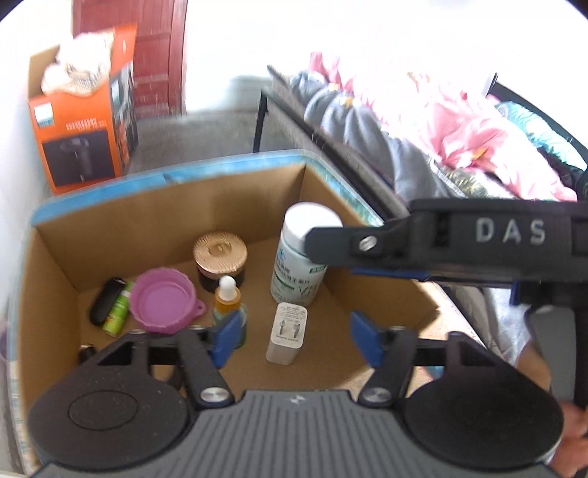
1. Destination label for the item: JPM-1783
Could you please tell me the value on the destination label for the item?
The destination label is JPM-1783.
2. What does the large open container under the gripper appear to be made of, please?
Brown cardboard
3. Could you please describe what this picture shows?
A black gripper is held over an open box containing several small items, with a hand at the right edge and fabric and an orange box in the background.
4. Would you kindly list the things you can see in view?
Open box, purple round item, gold-lidded jar, white-topped container, small white box, small bottle, green and black tube, orange box, fabric, black gripper, hand
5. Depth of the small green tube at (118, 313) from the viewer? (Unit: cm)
about 23.1 cm
